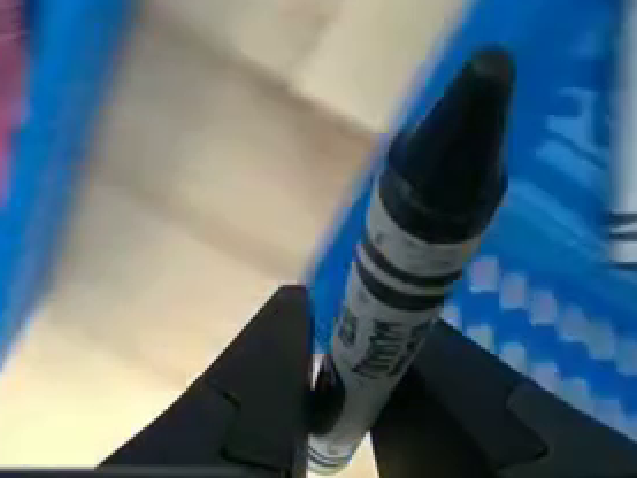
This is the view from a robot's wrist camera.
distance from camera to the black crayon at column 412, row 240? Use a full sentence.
Seen from the camera, the black crayon at column 412, row 240 lies at a depth of 6.0 centimetres.
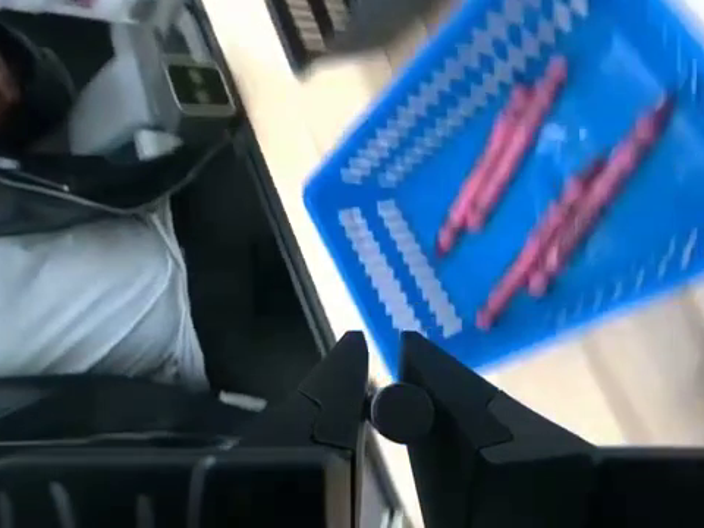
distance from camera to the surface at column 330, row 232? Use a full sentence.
Seen from the camera, the surface at column 330, row 232 lies at a depth of 22.1 centimetres.
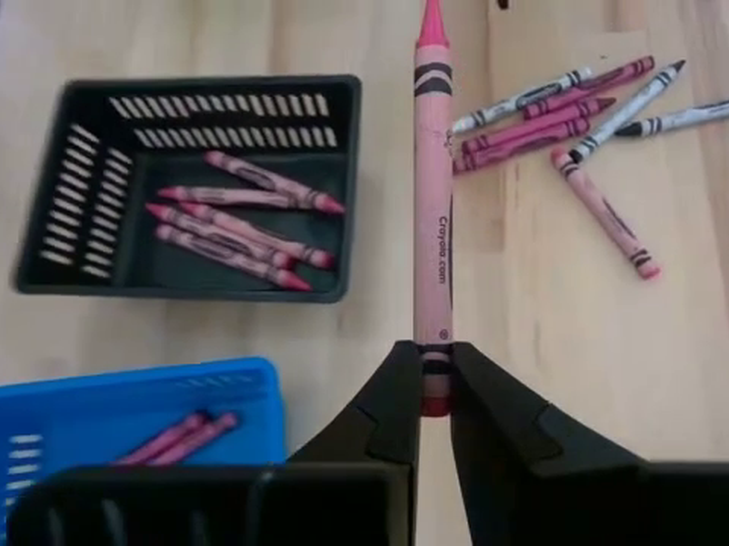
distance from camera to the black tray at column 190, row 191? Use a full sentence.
Seen from the camera, the black tray at column 190, row 191 lies at a depth of 28.2 centimetres.
